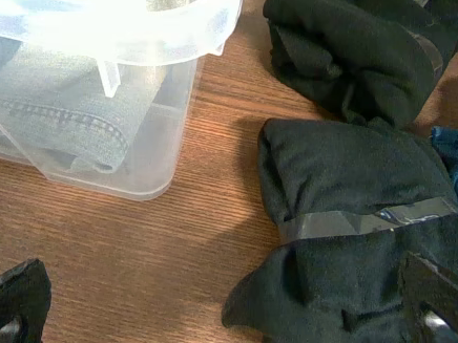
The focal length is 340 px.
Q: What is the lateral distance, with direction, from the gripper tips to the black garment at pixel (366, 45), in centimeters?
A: Around 9.8 centimeters right.
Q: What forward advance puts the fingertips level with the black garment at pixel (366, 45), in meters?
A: I'd say 0.154 meters.
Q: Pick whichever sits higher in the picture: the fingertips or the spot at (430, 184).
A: In the picture, the spot at (430, 184) appears higher than the fingertips.
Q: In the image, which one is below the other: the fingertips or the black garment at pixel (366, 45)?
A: The fingertips appear below the black garment at pixel (366, 45) in the image.
